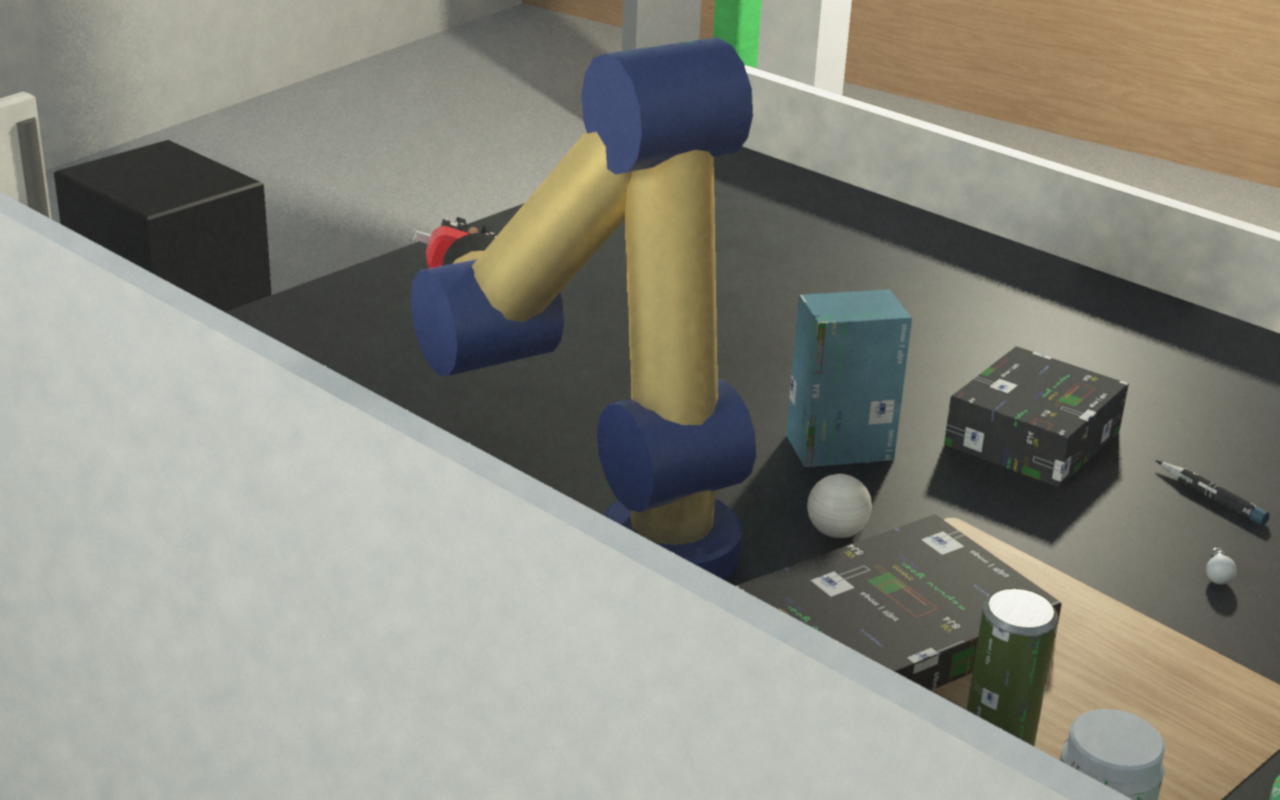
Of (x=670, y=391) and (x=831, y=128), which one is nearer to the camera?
(x=670, y=391)

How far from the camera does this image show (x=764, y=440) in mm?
1720

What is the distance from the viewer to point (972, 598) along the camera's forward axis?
143.5 cm

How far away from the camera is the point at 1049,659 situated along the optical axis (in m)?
1.26

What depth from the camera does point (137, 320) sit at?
1204 millimetres

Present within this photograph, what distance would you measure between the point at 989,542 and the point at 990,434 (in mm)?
149

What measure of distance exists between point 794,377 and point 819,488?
16.8 cm

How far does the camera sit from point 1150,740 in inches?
45.95

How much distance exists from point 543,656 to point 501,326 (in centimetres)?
50.9

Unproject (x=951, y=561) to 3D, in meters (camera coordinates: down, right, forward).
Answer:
(0.136, 0.262, 1.482)

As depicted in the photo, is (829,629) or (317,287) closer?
(829,629)

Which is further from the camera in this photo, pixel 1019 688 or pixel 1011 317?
pixel 1011 317

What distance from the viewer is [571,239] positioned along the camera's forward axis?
141.8 cm

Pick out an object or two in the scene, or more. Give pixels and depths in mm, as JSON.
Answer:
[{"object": "marker", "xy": [1218, 494], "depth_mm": 1642}, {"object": "can", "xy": [1013, 662], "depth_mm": 1247}]

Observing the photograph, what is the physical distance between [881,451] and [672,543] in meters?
0.29

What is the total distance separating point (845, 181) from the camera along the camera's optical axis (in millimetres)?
2322

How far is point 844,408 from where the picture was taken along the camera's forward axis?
1.65m

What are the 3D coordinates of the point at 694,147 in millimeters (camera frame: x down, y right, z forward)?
(-194, 42, 1354)
